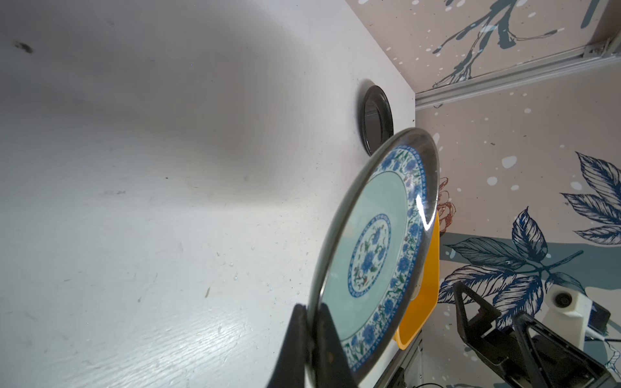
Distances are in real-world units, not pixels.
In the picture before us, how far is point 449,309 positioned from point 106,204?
870mm

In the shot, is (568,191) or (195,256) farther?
(568,191)

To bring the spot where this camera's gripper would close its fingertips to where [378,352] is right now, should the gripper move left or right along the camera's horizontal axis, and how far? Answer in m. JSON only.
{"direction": "right", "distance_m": 0.051}

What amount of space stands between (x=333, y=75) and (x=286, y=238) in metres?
0.257

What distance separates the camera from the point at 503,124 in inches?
24.56

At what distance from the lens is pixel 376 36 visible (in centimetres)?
50.0

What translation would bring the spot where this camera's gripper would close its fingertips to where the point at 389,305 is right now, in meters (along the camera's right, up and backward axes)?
(0.064, -0.034, -0.076)

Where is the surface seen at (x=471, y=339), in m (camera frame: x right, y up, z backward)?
(0.241, -0.209, -0.324)

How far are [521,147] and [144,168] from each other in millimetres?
831

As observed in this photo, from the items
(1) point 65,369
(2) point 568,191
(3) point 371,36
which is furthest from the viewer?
(2) point 568,191

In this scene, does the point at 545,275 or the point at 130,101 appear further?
the point at 545,275

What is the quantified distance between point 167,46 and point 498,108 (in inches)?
32.12

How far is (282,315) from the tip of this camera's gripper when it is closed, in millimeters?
200

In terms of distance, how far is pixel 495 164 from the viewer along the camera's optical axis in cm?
62.8

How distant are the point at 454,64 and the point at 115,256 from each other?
2.596ft

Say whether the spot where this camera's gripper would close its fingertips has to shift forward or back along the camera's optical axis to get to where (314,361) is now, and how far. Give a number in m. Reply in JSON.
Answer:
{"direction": "back", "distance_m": 0.027}

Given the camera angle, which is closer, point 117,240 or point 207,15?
point 117,240

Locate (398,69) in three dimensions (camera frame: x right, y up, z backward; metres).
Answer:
(0.257, 0.324, -0.629)

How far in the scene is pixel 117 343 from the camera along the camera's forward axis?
0.496 feet

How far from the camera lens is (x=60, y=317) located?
5.18 inches

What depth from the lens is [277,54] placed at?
0.882 ft

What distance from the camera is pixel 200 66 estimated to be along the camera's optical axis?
7.76 inches

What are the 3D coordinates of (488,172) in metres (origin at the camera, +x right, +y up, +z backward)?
(0.526, 0.046, -0.638)

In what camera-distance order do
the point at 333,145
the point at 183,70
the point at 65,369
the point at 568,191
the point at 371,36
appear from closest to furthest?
the point at 65,369, the point at 183,70, the point at 333,145, the point at 371,36, the point at 568,191

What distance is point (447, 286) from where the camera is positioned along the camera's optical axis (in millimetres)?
695

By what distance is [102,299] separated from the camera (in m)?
0.146

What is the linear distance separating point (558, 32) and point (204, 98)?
2.461ft
